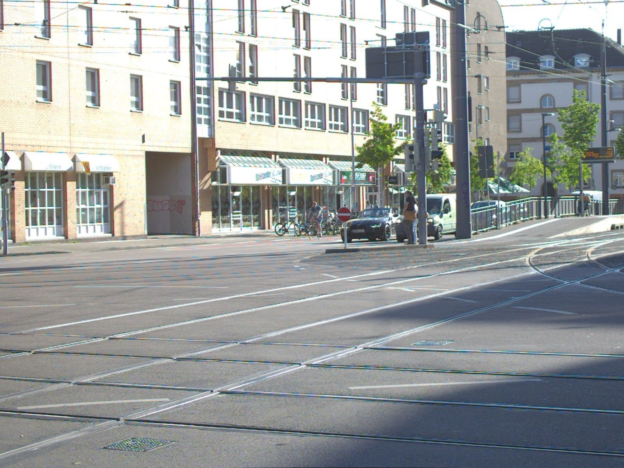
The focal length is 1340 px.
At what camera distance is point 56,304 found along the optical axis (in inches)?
699

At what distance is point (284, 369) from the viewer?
11224 millimetres

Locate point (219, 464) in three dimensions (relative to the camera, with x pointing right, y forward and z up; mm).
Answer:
(-502, 7274, -1244)

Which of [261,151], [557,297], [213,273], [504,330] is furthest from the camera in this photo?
[261,151]

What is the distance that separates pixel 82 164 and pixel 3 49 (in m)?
7.08

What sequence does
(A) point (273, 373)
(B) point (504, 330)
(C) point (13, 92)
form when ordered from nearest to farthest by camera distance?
(A) point (273, 373) < (B) point (504, 330) < (C) point (13, 92)

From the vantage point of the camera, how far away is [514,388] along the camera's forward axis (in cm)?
993

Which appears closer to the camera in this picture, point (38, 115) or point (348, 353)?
point (348, 353)

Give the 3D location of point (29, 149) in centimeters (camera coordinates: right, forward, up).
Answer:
(-1173, 5579, 348)

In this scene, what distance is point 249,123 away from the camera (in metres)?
74.9

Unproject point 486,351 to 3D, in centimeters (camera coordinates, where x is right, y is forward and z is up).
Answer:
(160, 1223, -107)

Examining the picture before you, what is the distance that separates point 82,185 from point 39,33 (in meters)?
7.10

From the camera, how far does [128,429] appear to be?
8391 mm

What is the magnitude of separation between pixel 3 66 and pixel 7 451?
49241mm

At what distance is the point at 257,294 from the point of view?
63.1 ft

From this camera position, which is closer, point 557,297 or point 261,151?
point 557,297

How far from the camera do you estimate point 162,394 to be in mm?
9959

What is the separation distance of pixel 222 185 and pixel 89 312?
2260 inches

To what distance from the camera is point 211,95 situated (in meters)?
72.8

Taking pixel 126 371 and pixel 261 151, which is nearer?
pixel 126 371

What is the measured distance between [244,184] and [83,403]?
66850mm

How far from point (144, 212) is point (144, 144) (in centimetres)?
326

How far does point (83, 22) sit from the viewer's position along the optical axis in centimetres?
5985
